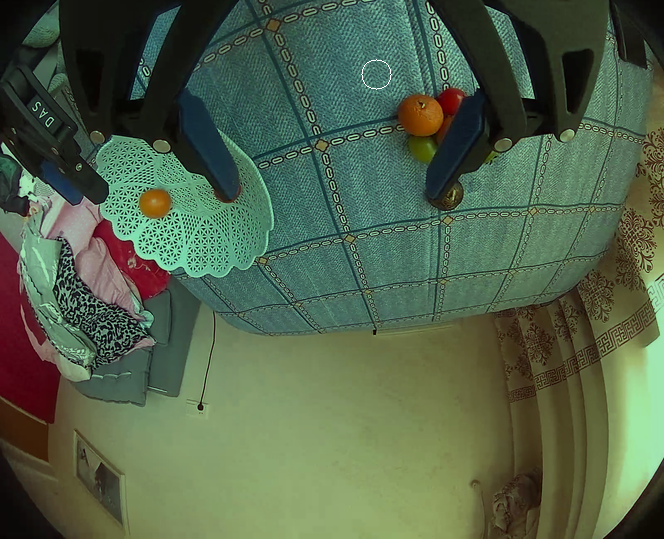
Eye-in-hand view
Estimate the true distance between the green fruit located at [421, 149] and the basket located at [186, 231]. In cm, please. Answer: approximately 29.2cm
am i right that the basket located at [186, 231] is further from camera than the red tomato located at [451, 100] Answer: yep
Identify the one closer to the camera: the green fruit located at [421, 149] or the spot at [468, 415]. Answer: the green fruit located at [421, 149]
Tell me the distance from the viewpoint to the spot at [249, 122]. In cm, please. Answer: approximately 20.3cm
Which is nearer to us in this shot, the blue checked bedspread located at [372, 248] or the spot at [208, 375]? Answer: the blue checked bedspread located at [372, 248]
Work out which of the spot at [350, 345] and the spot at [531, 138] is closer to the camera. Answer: the spot at [531, 138]
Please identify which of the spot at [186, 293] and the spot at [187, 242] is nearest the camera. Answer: the spot at [187, 242]
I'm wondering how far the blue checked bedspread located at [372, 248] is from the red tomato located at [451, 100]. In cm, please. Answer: approximately 20.9cm
